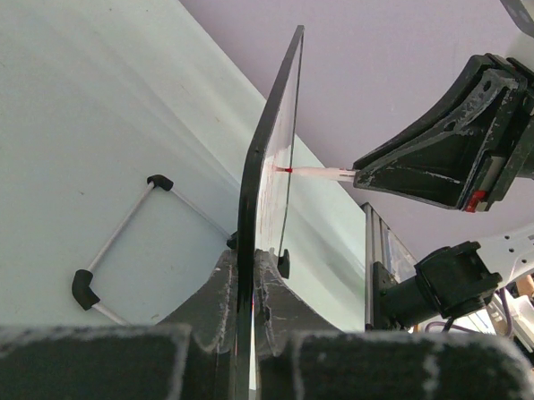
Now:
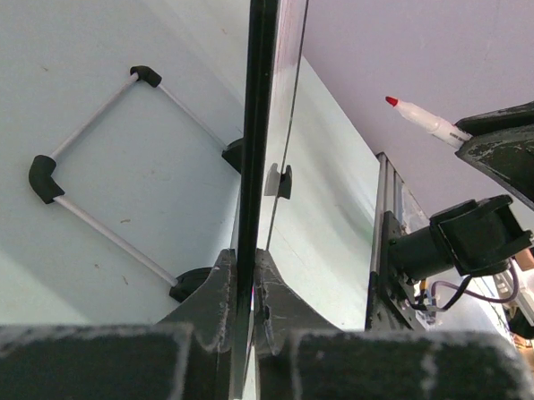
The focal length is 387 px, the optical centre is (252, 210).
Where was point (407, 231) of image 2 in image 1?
[396, 279]
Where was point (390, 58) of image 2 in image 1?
[365, 121]
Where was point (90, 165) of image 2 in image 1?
[121, 272]
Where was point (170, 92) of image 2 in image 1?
[180, 194]
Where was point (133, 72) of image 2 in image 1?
[149, 181]
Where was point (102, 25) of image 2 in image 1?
[119, 140]
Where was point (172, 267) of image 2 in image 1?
hidden
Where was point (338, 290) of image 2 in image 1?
hidden
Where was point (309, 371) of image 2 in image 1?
on the gripper
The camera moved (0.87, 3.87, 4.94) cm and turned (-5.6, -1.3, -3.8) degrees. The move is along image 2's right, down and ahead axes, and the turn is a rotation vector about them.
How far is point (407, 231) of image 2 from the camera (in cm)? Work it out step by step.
In image 1: (396, 279)
Lens distortion: small
Corrected for the turn = (396, 279) rotated by (5.6, 1.3, 3.8) degrees = (400, 251)
Shift in y = 251 - 231 = 20 px
Pixels from centre = 251 - 210 = 41 px
Depth = (focal length × move down - pixels from centre × move ahead) / shift = (387 × 3.87 - 41 × 4.94) / 20 = (1497.69 - 202.54) / 20 = 1295.15 / 20 = 64.8 cm
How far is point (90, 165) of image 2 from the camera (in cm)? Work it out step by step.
In image 1: (121, 272)
Lens distortion: small
Corrected for the turn = (121, 272) rotated by (5.6, 1.3, 3.8) degrees = (129, 225)
Shift in y = 225 - 165 = 60 px
Pixels from centre = 225 - 210 = 15 px
Depth = (focal length × move down - pixels from centre × move ahead) / shift = (387 × 3.87 - 15 × 4.94) / 60 = (1497.69 - 74.1) / 60 = 1423.59 / 60 = 23.7 cm
